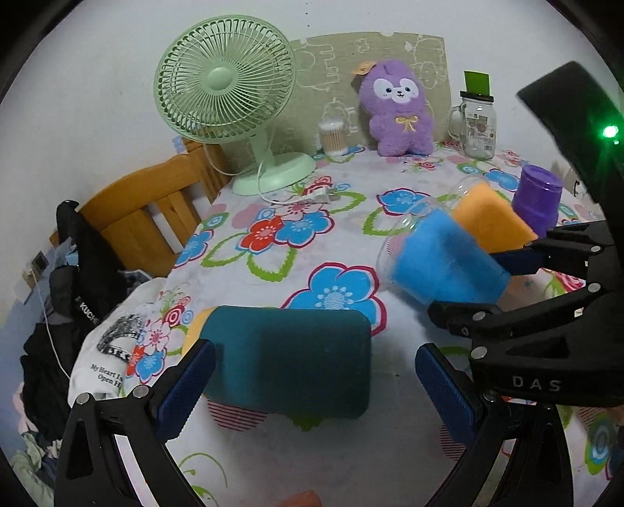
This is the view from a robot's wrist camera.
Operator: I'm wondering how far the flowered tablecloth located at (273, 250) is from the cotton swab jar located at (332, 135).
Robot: about 326 mm
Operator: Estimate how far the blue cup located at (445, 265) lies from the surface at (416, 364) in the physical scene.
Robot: about 65 mm
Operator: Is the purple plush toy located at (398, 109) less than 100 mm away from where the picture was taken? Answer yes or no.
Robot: no
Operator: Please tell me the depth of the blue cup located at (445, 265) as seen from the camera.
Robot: about 134 mm
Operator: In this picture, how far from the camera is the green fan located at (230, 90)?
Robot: about 243 mm
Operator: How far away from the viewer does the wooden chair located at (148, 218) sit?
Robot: about 582 mm
